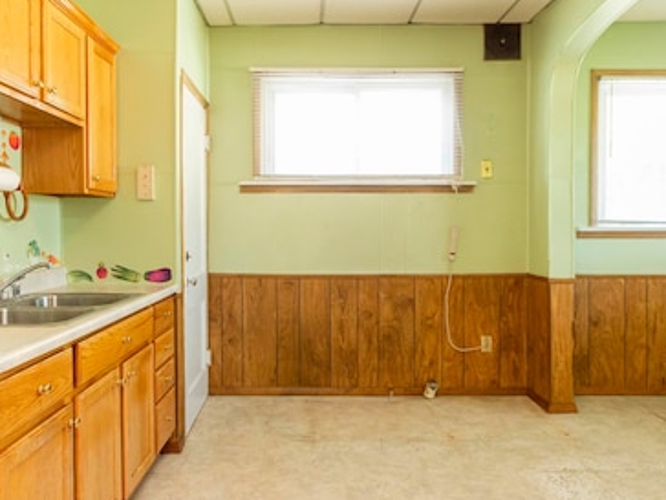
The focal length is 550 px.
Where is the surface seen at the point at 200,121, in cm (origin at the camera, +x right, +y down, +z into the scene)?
(-88, -85, 356)

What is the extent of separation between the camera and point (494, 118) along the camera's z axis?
3.94m

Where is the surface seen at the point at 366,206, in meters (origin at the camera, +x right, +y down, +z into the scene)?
(0.24, -0.32, 3.94)

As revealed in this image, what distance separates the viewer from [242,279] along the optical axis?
156 inches

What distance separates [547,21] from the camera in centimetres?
358

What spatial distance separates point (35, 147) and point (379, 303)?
2409 millimetres

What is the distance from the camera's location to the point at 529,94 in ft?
12.8

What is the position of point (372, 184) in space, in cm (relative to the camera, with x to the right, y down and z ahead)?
(28, -48, 390)

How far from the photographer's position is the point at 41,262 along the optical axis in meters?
2.76

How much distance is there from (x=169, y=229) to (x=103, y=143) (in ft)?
1.83

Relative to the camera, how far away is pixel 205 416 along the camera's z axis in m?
3.58

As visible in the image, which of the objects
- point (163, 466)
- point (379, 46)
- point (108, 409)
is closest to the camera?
point (108, 409)

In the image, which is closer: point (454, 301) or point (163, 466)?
point (163, 466)

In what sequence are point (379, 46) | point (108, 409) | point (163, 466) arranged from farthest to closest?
point (379, 46)
point (163, 466)
point (108, 409)

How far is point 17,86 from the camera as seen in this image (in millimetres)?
1939

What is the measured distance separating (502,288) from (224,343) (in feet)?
6.60

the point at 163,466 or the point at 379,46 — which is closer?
the point at 163,466

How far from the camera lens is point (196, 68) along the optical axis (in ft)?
11.4

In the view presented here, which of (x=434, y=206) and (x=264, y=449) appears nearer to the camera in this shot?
(x=264, y=449)

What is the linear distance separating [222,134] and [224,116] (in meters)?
0.13

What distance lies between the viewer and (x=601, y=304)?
13.1ft

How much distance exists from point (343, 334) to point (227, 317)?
82 cm

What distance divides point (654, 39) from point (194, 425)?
4.01 meters
